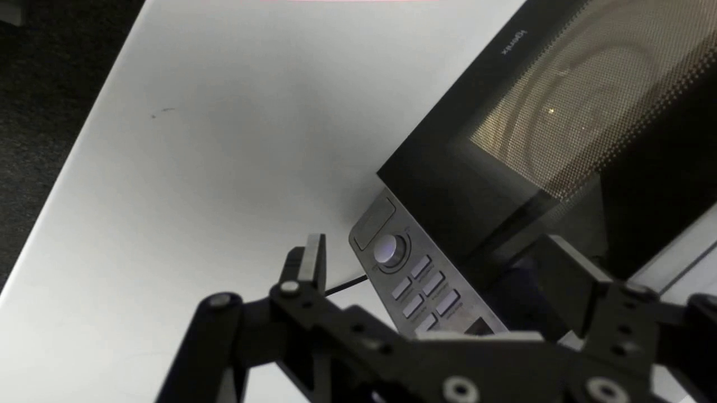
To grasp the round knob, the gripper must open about 3.2 centimetres.
